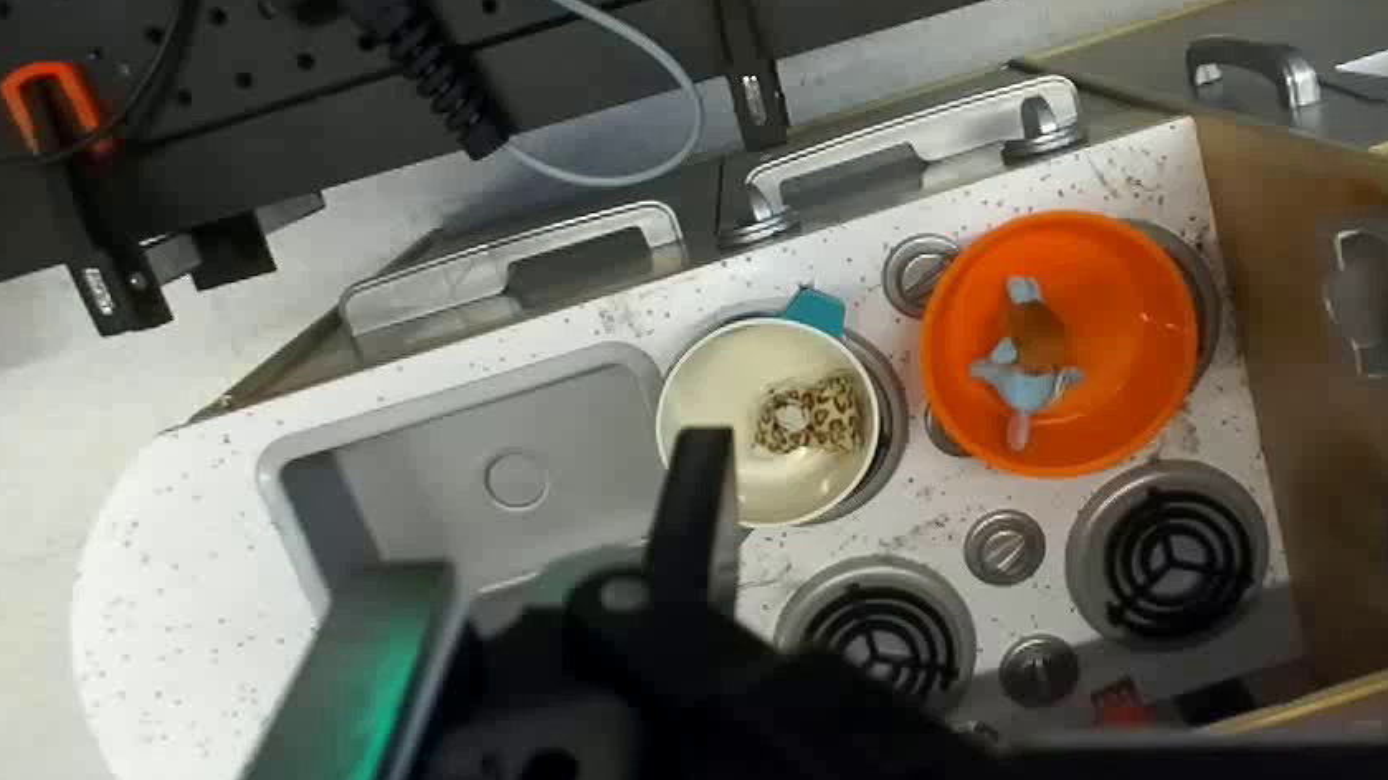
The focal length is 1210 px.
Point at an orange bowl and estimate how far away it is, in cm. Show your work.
Location: (1145, 326)
Edges: (919, 344), (1207, 344)
Size in the image = 1207 − 919 = 288 px
Physical size ≈ 15.9 cm
Distance from the camera = focal length × physical size ÷ size in the image = 1210 × 15.9 ÷ 288 = 66.8 cm
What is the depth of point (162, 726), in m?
0.78
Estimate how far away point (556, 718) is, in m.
0.11
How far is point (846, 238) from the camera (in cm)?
73.3
